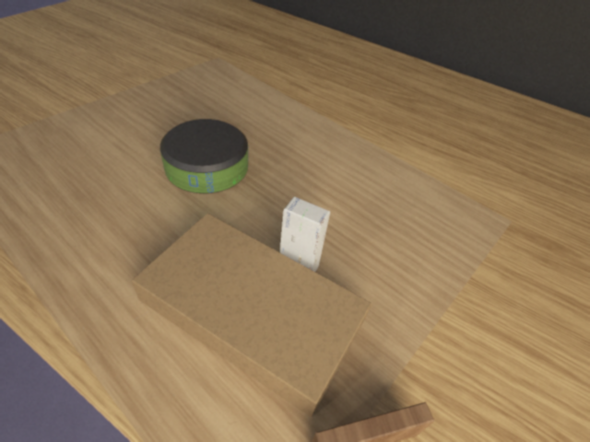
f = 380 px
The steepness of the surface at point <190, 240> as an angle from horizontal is 0°.
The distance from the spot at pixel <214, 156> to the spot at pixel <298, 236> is 13.1 cm.
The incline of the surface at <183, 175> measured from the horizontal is 90°.
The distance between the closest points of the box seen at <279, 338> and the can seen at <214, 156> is 4.8 cm.
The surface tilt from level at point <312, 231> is 90°.
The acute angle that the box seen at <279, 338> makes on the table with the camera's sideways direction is 32°.
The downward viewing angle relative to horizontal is 47°.
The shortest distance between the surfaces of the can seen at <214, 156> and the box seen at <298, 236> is 9.4 cm.
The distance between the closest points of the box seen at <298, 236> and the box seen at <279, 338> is 0.6 cm.
